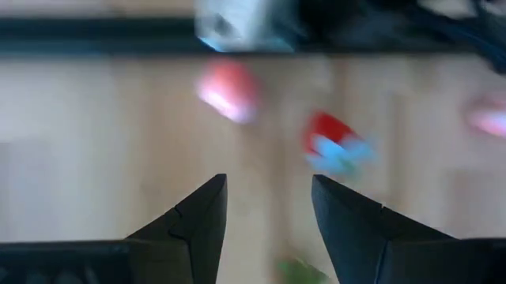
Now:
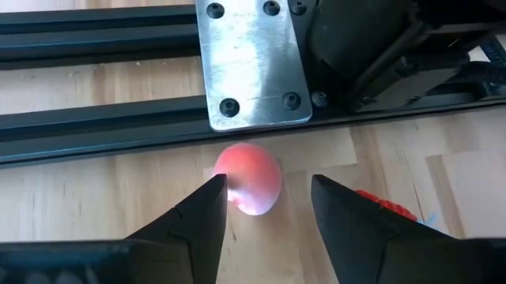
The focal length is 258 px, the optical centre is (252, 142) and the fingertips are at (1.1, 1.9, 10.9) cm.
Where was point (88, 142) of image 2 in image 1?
[98, 47]
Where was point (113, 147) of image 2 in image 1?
[122, 53]
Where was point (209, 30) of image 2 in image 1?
out of view
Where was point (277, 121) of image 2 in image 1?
[263, 47]
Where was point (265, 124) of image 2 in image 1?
[252, 48]
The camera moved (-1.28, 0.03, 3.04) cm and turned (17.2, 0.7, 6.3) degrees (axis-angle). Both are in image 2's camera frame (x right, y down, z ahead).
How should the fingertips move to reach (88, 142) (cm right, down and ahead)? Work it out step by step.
Match in image 1: (98, 47)
Lens distortion: small
Corrected for the turn = (98, 47) rotated by (-17.2, -0.7, -6.3) degrees = (97, 144)
Parallax in x = 97 - 88 = 9 px, too small to triangulate
Estimated depth ≈ 11.9 cm
Right of the camera = (x - centre x) × depth / focal length = (88 - 252) × 11.9 / 258 = -7.6 cm
Down from the camera = (y - centre y) × depth / focal length = (142 - 142) × 11.9 / 258 = 0.0 cm
Offset = (right, down, depth) - fingertips = (-7.6, 0.0, 11.9) - (1.1, 1.9, 10.9) = (-8.7, -1.9, 1.0) cm
Would closing now pinch that exact spot? no
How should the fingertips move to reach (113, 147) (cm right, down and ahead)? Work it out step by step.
Match in image 1: (122, 53)
Lens distortion: small
Corrected for the turn = (122, 53) rotated by (-17.2, -0.7, -6.3) degrees = (120, 147)
Parallax in x = 120 - 113 = 7 px, too small to triangulate
Estimated depth ≈ 12.2 cm
Right of the camera = (x - centre x) × depth / focal length = (113 - 252) × 12.2 / 258 = -6.6 cm
Down from the camera = (y - centre y) × depth / focal length = (147 - 142) × 12.2 / 258 = 0.2 cm
Offset = (right, down, depth) - fingertips = (-6.6, 0.2, 12.2) - (1.1, 1.9, 10.9) = (-7.7, -1.7, 1.3) cm
Would closing now pinch that exact spot? no
